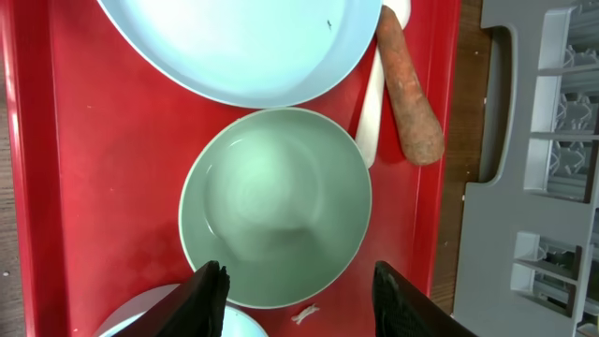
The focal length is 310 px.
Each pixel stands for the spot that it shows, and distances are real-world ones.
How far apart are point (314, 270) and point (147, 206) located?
0.115m

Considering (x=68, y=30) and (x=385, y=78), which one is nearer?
(x=68, y=30)

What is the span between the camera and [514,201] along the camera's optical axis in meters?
0.274

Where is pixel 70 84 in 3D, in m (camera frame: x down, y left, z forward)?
(-0.046, 0.124, 0.163)

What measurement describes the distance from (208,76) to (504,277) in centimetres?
31.3

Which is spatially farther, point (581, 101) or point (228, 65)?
point (581, 101)

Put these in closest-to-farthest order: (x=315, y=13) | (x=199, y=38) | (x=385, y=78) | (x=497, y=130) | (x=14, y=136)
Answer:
(x=14, y=136) < (x=199, y=38) < (x=315, y=13) < (x=385, y=78) < (x=497, y=130)

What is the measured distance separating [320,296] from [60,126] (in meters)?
0.216

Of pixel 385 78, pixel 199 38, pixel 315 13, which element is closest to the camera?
pixel 199 38

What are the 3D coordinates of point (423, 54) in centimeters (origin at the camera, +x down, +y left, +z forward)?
(-10.0, -10.8, 26.3)

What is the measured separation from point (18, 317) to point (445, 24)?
362mm

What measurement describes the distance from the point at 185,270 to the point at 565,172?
0.320 m

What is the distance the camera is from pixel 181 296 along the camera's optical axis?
6.9 cm

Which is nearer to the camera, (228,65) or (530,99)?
(228,65)

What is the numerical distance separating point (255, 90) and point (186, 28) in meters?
0.054

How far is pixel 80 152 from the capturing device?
0.555 feet

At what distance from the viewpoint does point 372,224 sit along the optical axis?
264mm

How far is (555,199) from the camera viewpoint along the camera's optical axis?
246 mm

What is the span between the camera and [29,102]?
0.151 metres

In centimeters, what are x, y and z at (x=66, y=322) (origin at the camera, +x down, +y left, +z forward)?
(9.0, 13.7, 17.7)

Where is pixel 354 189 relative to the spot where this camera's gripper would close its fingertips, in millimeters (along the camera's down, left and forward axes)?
(-20, -38, 114)

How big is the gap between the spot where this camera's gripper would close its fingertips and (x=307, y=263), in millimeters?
118

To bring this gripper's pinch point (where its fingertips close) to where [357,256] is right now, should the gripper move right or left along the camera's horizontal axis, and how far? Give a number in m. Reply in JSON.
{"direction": "right", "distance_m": 0.050}

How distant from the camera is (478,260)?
0.306 metres

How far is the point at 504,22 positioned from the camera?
0.273 metres

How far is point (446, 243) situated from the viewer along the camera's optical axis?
1.031 feet

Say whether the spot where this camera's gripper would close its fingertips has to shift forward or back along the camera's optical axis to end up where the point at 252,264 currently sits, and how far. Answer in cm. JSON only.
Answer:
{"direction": "forward", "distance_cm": 11.3}
